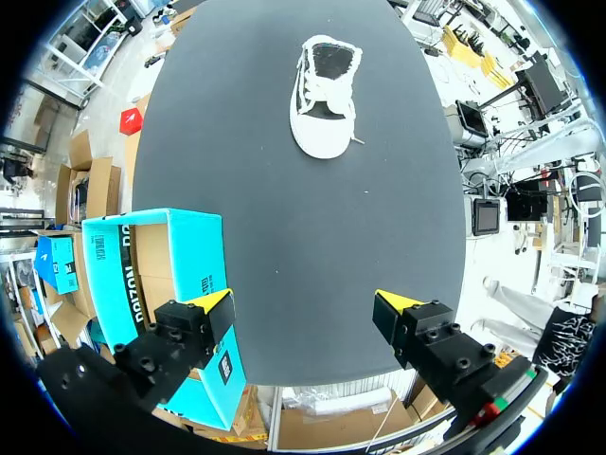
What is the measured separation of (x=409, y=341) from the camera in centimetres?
6.7

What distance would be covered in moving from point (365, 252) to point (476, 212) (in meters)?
0.905

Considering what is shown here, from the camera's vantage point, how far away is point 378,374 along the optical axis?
0.319 m

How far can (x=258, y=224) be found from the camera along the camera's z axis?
1.028ft

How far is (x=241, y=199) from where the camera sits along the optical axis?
31.2 cm

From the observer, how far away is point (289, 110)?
1.026 ft

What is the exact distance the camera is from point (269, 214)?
0.314 m

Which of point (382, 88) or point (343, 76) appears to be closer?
point (343, 76)

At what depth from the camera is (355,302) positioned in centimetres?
31.8

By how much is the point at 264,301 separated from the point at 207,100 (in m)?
0.397

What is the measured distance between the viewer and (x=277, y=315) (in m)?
0.315

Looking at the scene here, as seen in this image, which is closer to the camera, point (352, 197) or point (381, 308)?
point (381, 308)

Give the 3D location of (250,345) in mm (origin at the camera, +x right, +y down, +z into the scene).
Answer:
(-101, 229, 313)

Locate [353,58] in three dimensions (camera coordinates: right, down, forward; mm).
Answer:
(71, -240, 212)

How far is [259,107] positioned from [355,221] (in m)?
0.261

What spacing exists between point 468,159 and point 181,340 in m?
1.468

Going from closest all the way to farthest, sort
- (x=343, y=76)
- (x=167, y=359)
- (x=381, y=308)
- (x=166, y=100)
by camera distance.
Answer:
(x=167, y=359) < (x=381, y=308) < (x=343, y=76) < (x=166, y=100)

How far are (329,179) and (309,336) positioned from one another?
0.274 m

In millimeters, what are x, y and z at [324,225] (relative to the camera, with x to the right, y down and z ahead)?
(31, 3, 316)

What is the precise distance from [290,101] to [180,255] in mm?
302

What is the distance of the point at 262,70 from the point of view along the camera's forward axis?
310 mm

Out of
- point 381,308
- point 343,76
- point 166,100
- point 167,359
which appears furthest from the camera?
point 166,100
